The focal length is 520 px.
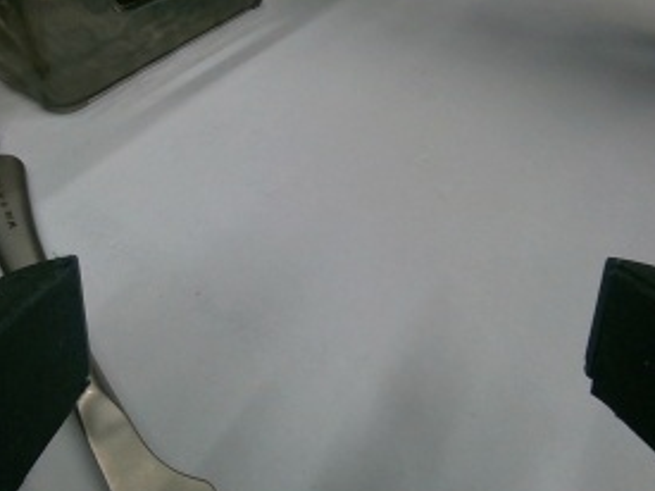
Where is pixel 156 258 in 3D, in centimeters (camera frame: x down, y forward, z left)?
(0.4, 16.8, 5.7)

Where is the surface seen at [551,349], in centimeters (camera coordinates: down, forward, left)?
(3.4, 17.3, -7.2)

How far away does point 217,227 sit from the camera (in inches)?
7.15

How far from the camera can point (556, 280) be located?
194mm

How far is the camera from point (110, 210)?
17.8cm

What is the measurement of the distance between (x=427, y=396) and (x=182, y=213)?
0.103m

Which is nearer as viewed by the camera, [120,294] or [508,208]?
[120,294]

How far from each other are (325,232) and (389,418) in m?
0.070

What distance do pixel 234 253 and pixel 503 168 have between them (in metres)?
0.128

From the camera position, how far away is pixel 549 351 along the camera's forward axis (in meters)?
0.173

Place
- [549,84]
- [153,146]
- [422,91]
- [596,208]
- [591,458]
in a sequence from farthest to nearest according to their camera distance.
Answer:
[549,84]
[422,91]
[596,208]
[153,146]
[591,458]

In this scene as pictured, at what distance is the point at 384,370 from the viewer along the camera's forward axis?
157 mm

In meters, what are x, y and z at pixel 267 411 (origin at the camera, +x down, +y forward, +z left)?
(0.046, 0.143, 0.017)

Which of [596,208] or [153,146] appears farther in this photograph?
[596,208]

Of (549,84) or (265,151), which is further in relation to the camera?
(549,84)

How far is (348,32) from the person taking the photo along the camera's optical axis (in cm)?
28.9

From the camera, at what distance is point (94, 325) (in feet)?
0.489

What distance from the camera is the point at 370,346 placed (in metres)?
0.162

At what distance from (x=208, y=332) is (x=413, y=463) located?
68 millimetres

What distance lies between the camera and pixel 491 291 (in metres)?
0.185

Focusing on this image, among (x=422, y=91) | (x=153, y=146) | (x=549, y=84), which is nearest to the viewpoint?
(x=153, y=146)

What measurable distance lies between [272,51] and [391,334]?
167mm
